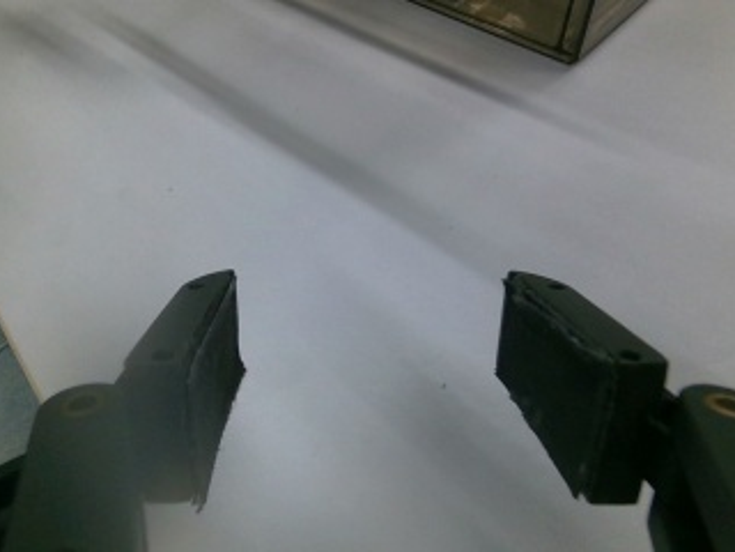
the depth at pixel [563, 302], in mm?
88 millimetres or so.

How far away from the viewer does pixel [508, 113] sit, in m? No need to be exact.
It's about 0.20 metres away.

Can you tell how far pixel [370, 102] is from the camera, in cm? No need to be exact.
That's 21 centimetres.

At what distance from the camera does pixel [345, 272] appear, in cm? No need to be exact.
That's 17 centimetres.

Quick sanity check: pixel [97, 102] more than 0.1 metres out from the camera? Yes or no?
yes

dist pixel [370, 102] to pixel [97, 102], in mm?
Roughly 134 millimetres in a straight line.

